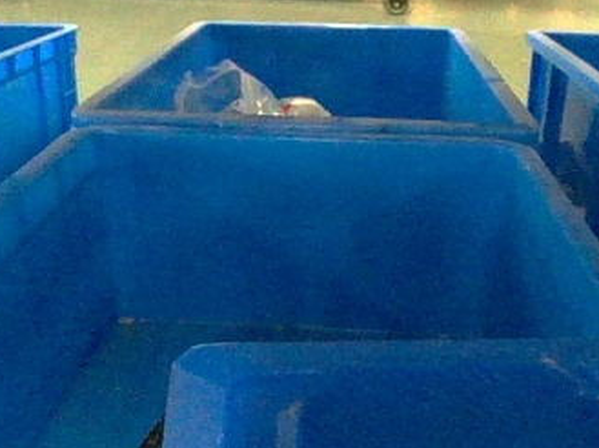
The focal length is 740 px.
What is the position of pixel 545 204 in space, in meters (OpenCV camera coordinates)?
(0.137, -0.011, 0.407)

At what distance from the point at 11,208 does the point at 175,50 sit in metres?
0.444

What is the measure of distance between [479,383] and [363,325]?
1.587 ft

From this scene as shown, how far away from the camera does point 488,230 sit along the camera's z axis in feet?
1.656

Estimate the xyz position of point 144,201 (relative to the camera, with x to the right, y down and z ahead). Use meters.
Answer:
(-0.111, -0.017, 0.530)

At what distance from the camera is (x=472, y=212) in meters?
0.509

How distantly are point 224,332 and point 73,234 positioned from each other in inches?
5.40

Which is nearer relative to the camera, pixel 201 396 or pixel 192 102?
pixel 201 396

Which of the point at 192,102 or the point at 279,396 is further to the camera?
the point at 192,102

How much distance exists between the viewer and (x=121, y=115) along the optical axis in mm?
543

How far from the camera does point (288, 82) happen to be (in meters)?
0.958

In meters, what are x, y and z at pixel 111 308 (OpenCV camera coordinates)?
(-0.141, 0.064, 0.553)

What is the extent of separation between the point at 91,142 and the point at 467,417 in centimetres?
47.9

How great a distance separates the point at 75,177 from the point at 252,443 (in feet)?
1.464

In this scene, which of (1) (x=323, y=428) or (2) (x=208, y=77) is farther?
(2) (x=208, y=77)

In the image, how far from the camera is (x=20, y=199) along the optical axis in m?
0.412

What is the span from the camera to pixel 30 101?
0.846m

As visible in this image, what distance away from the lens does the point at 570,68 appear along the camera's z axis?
73.7cm

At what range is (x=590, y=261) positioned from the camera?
33.7 centimetres

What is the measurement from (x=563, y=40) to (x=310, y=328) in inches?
22.76

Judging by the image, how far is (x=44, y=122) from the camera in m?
0.887
